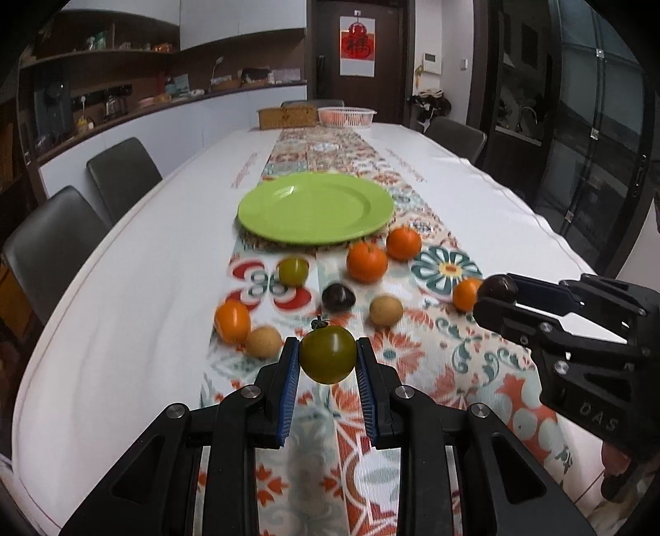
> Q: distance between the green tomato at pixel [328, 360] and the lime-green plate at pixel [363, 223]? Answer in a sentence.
The distance separating the green tomato at pixel [328, 360] and the lime-green plate at pixel [363, 223] is roughly 23.5 cm.
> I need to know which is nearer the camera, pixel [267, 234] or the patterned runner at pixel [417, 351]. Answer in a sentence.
In the depth comparison of pixel [267, 234] and the patterned runner at pixel [417, 351], the closer one is the patterned runner at pixel [417, 351].
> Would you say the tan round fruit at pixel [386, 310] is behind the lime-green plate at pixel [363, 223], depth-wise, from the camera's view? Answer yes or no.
no
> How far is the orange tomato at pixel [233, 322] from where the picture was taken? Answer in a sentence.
Seen from the camera, the orange tomato at pixel [233, 322] lies at a depth of 18.8 cm.
